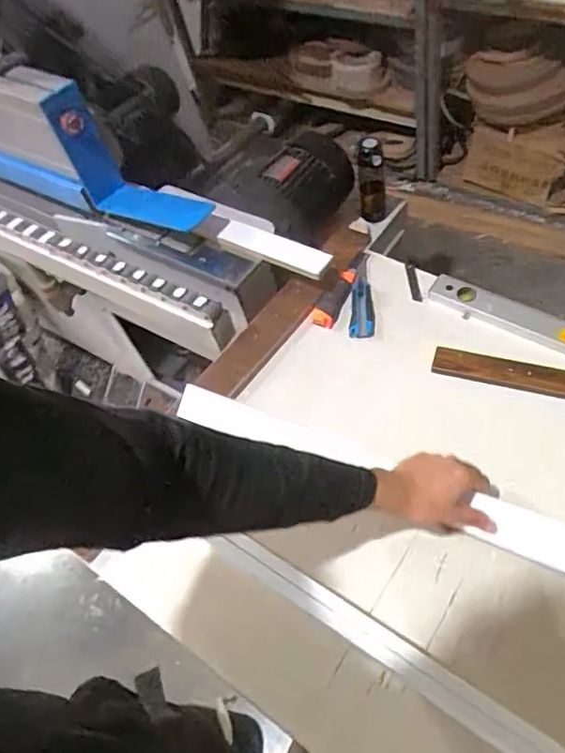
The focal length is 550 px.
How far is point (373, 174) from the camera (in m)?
1.407
